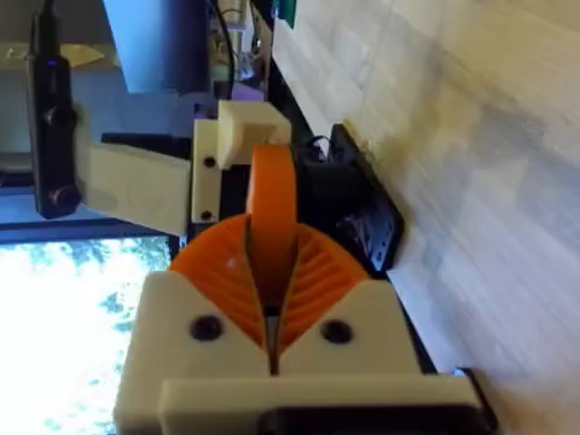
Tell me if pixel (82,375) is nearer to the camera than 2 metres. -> No.
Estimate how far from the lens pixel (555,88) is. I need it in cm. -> Roughly 24.7 centimetres from the viewpoint.
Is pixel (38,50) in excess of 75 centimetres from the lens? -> No.
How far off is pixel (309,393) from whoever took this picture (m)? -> 0.109 metres.
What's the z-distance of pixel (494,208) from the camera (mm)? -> Somewhere near 299 millimetres.
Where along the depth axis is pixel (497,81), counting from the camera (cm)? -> Maybe 29.0 centimetres.
